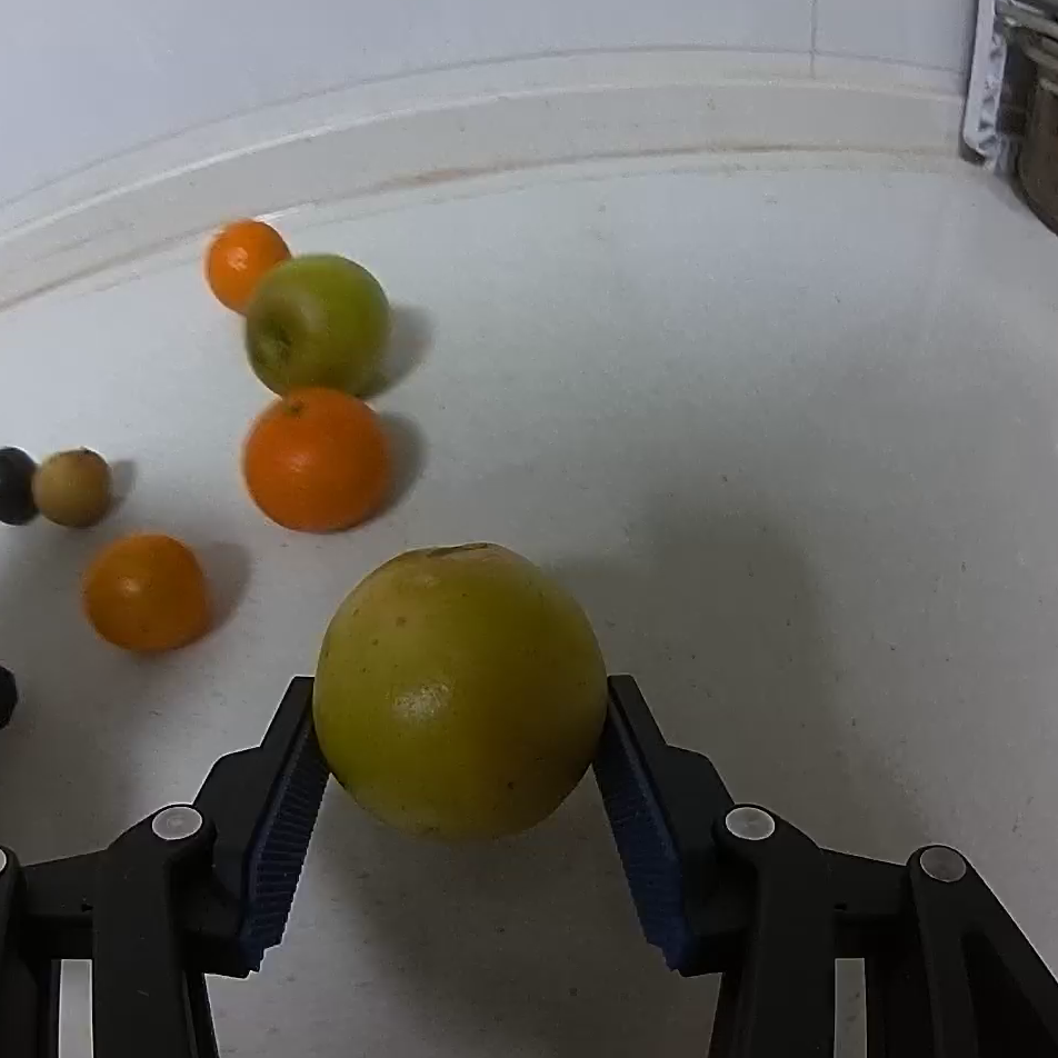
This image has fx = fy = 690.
To grasp the green fruit near [460, 674], what opening width is needed?
About 1.7 inches across.

Which has the lower depth value, the orange near [318, 452] or the green fruit near [460, 674]?
The green fruit sits closer.

To pick up the orange near [318, 452], how wide is it across?
Approximately 1.5 inches.

